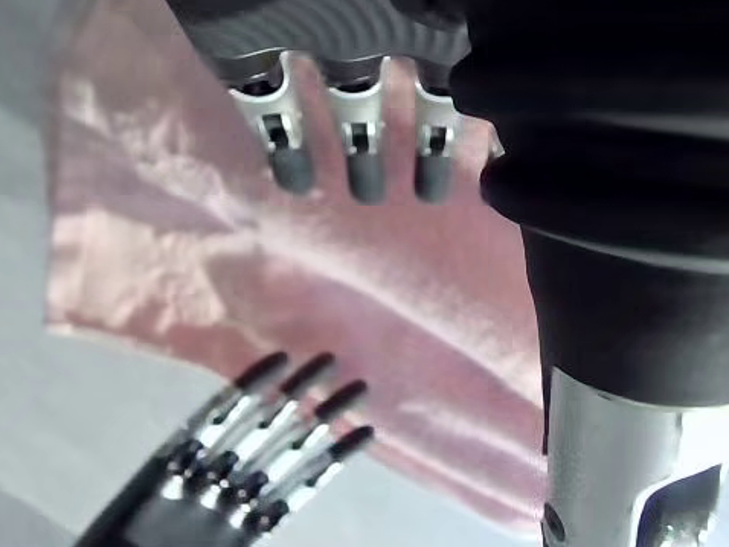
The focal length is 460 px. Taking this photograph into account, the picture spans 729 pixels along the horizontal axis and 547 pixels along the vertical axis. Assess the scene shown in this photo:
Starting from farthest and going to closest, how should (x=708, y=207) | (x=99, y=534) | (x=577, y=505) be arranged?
(x=99, y=534), (x=577, y=505), (x=708, y=207)

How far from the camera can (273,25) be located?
98 millimetres

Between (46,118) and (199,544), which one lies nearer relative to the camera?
(199,544)

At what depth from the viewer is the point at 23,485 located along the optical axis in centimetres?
64.9

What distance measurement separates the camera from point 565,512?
0.072m

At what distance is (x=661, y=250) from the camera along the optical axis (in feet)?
0.150

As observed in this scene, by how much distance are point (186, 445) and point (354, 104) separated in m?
0.149

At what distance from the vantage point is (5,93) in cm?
31.0

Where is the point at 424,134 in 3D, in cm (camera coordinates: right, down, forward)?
(2.2, -4.8, 16.2)

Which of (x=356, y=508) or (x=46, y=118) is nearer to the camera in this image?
(x=46, y=118)

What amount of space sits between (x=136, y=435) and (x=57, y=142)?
290 mm

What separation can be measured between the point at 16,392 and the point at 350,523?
37.4 centimetres

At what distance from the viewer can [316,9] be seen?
9.1 cm

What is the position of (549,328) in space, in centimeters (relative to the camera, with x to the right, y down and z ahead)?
(2.7, 0.8, 6.4)

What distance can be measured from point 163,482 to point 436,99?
0.176 m

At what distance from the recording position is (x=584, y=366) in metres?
0.061

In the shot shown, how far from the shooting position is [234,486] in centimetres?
20.0

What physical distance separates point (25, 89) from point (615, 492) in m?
0.366

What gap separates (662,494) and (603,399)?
0.64 inches

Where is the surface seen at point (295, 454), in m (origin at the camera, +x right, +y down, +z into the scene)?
(-0.032, 0.085, 0.217)

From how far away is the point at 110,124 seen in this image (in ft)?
0.887

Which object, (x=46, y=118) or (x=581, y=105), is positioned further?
(x=46, y=118)

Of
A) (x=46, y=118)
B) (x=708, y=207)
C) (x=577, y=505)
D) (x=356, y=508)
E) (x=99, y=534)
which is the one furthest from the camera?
(x=356, y=508)
